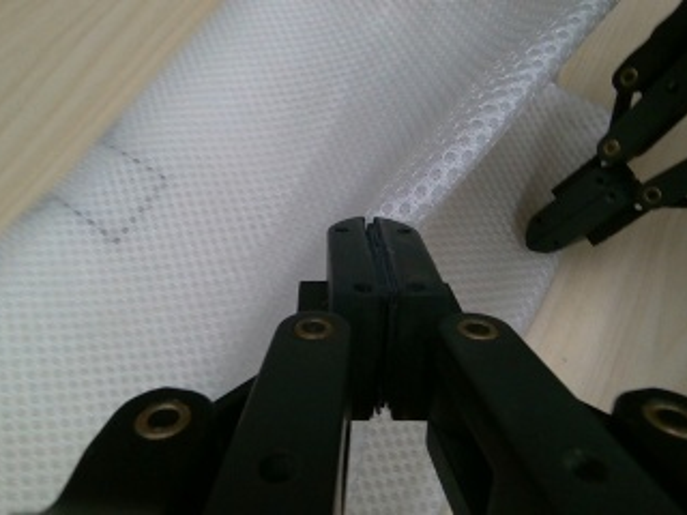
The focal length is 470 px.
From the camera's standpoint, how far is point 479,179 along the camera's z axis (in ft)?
0.678

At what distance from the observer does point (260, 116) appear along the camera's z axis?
8.27 inches

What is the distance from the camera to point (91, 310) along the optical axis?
17.7cm

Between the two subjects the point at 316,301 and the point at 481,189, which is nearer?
the point at 316,301

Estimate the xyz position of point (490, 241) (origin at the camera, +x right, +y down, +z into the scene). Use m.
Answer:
(0.061, -0.007, 0.196)

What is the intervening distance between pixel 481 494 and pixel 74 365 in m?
0.158

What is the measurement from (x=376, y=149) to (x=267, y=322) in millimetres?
89

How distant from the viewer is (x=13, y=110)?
210 mm

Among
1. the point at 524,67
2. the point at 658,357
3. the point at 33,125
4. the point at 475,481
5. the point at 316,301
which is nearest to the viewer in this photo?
the point at 475,481

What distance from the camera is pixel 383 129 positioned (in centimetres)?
20.9

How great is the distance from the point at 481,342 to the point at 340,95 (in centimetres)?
17.3

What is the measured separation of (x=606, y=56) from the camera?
0.779 feet

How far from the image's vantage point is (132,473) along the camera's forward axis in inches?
2.03

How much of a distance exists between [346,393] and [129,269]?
0.484 ft

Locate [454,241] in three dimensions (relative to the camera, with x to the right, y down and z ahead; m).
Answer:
(0.046, -0.007, 0.195)

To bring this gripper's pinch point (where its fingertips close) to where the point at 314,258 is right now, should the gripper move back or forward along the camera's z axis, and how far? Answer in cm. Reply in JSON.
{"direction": "forward", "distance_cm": 7.7}

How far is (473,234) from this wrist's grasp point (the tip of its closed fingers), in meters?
0.097

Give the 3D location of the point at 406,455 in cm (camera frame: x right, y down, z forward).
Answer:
(2.2, 6.8, 16.0)

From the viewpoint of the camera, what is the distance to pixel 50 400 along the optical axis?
0.542ft

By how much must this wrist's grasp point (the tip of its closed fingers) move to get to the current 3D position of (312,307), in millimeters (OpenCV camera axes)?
(-15, 8, -17)

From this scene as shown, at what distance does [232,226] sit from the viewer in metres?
0.190

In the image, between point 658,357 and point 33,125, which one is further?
point 33,125

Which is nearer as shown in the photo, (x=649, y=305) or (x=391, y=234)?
(x=391, y=234)

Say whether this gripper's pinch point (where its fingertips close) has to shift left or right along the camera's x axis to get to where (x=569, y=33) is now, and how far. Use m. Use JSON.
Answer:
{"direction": "right", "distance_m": 0.056}

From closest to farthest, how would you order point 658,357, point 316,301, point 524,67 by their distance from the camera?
point 316,301 < point 524,67 < point 658,357

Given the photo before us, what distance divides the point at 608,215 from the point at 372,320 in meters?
0.122

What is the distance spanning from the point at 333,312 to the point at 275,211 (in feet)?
0.387
